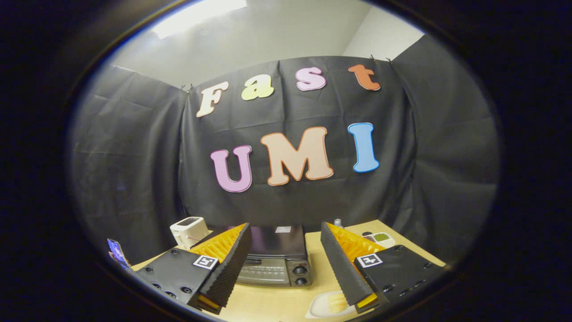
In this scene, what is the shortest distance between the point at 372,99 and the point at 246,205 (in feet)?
3.50

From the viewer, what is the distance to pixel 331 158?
2.453 ft

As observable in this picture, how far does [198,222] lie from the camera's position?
62.6 cm

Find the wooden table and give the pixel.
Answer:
(268, 303)

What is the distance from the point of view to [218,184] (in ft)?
2.75

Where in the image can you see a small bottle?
(338, 222)

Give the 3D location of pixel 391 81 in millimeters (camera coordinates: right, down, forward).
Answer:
(740, -708, 677)

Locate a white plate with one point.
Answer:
(325, 305)

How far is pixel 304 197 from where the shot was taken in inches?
30.23

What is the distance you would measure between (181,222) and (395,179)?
1.26 m

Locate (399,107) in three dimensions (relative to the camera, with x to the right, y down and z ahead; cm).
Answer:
(71.8, -44.6, 67.2)

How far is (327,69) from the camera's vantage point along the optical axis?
75.2 cm

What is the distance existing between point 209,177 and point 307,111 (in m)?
0.76

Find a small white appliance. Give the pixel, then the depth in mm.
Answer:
(190, 230), 521 mm

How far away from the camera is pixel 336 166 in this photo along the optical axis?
0.74 meters

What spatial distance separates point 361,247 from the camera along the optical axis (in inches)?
3.33

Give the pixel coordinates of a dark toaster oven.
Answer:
(276, 257)

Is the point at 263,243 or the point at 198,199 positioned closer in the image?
the point at 263,243

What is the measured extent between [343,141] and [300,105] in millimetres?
335

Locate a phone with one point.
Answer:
[118, 252]

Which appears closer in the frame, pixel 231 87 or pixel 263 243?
pixel 263 243

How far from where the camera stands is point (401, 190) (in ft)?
2.33

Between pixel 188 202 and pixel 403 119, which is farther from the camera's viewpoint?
pixel 188 202
